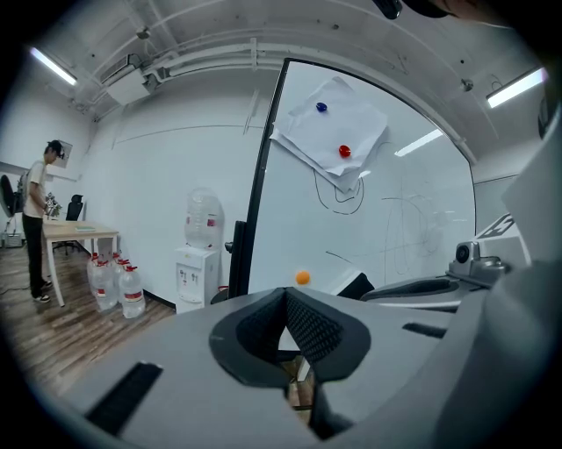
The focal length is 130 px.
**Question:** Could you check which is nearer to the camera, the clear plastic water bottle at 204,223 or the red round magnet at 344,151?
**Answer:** red round magnet

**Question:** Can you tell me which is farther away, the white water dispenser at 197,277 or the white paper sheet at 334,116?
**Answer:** white water dispenser

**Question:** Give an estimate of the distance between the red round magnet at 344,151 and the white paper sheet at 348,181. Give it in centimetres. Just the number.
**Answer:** 7.4

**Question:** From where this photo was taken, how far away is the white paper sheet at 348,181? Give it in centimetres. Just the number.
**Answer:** 26.9

